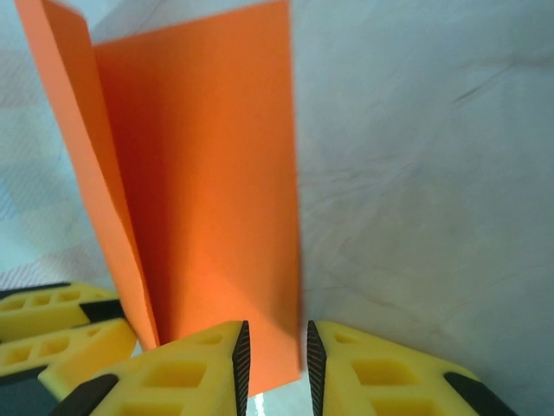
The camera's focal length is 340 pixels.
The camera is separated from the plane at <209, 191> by 10.3 cm.
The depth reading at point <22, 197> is 24.3 cm.
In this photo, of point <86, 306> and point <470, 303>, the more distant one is point <86, 306>.
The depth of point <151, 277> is 14.9 cm.
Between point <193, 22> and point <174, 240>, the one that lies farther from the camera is point <174, 240>.
